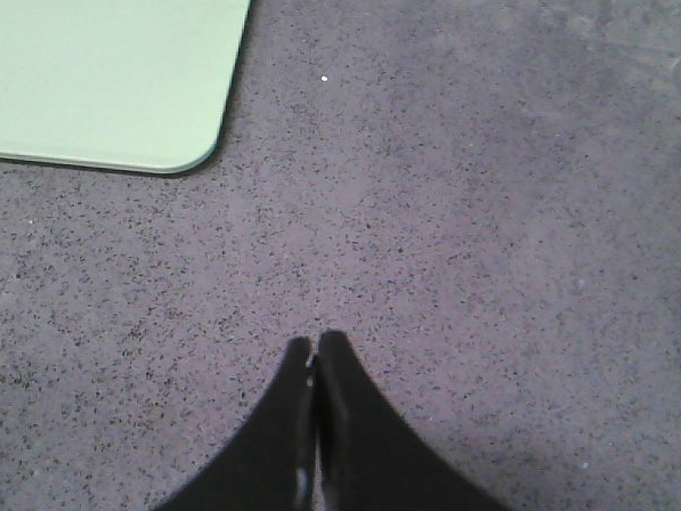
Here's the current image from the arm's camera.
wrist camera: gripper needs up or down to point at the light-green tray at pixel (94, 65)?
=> Up
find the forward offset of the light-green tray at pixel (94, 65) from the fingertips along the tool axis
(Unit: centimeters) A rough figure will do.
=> 35 cm
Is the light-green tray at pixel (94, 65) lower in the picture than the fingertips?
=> No
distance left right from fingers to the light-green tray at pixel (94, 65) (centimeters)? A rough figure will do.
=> 17 cm left
